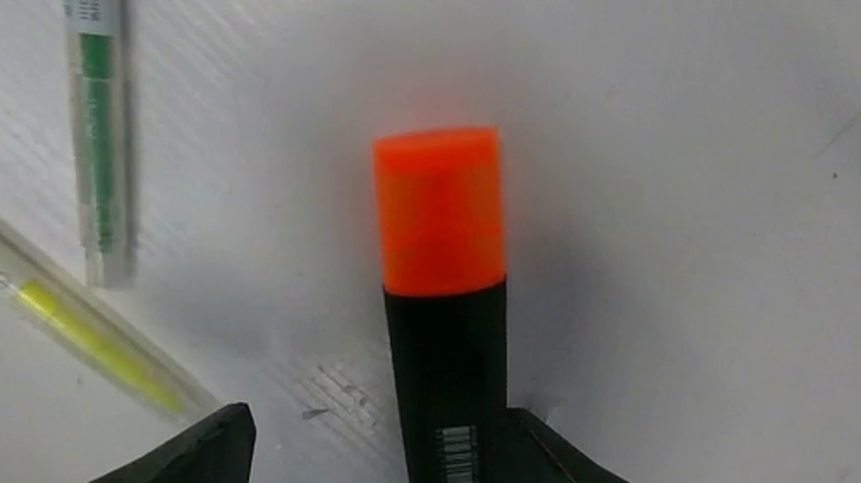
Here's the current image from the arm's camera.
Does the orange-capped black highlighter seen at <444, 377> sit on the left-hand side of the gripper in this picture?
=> No.
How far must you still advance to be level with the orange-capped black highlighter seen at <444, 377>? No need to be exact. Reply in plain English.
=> Counting only the direction the gripper points, the orange-capped black highlighter seen at <444, 377> is ahead of the jaw tips by 1 cm.
